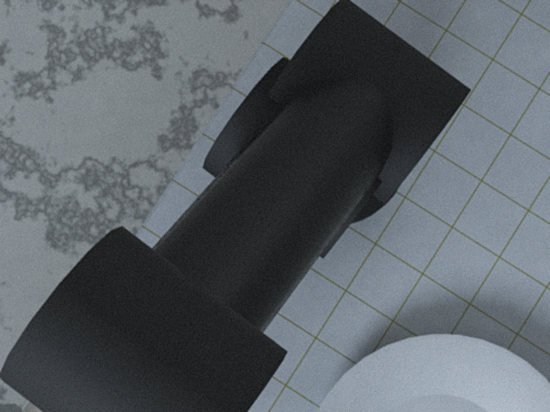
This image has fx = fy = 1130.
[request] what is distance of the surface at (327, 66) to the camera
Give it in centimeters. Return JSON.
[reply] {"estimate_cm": 39.3}
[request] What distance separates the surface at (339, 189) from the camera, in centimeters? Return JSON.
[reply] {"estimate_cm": 35.9}
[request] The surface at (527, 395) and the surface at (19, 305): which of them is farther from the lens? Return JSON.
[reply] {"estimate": "surface at (19, 305)"}
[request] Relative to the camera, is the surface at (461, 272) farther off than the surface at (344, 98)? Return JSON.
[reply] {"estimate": true}
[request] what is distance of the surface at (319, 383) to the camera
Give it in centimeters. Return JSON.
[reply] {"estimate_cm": 60.0}
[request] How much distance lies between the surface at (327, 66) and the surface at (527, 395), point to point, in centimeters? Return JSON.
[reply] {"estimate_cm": 26.7}
